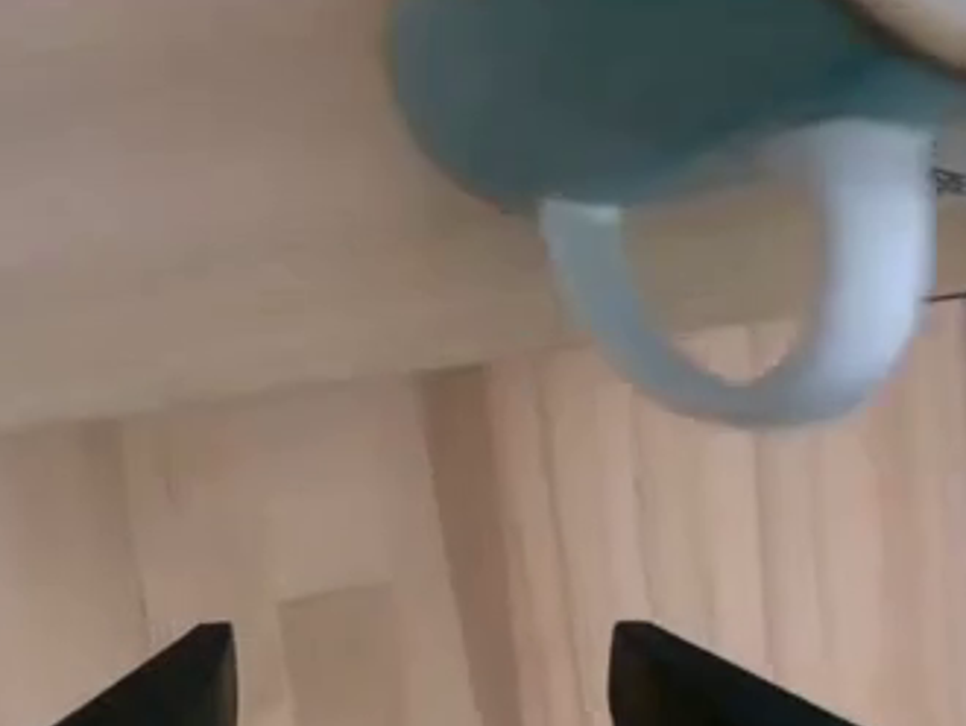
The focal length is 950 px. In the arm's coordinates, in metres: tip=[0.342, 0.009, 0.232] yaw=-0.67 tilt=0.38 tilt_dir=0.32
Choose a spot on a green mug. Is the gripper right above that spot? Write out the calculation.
Green mug: pixel (607, 80)
Going straight down, the gripper lands at: (232, 511)
Offset right in the image ≈ 0.033 m
Offset up in the image ≈ 0.076 m
Image right, in the arm's axes = (cos(yaw), sin(yaw)) = (cos(-0.67), sin(-0.67)) = (0.784, -0.621)
Image up, in the arm's axes = (-sin(yaw), cos(yaw)) = (0.621, 0.784)
Move = offset right * image right + offset up * image up = 0.033 * (0.784, -0.621) + 0.076 * (0.621, 0.784) = (0.073, 0.039) m
Goal = tip + move = (0.342, 0.009) + (0.073, 0.039) = (0.415, 0.048) m
Distance to move = sqrt(0.073^2 + 0.039^2) = 0.083 m
Lined up (within 0.02 m)? 0.083 >= 0.02, so no
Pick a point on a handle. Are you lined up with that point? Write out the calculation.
Handle: pixel (856, 156)
Going straight down, the gripper lands at: (232, 511)
Offset right in the image ≈ 0.052 m
Offset up in the image ≈ 0.059 m
Image right, in the arm's axes = (cos(yaw), sin(yaw)) = (cos(-0.67), sin(-0.67)) = (0.784, -0.621)
Image up, in the arm's axes = (-sin(yaw), cos(yaw)) = (0.621, 0.784)
Move = offset right * image right + offset up * image up = 0.052 * (0.784, -0.621) + 0.059 * (0.621, 0.784) = (0.077, 0.014) m
Goal = tip + move = (0.342, 0.009) + (0.077, 0.014) = (0.419, 0.023) m
Distance to move = sqrt(0.077^2 + 0.014^2) = 0.078 m
Lined up (within 0.02 m)? 0.078 >= 0.02, so no
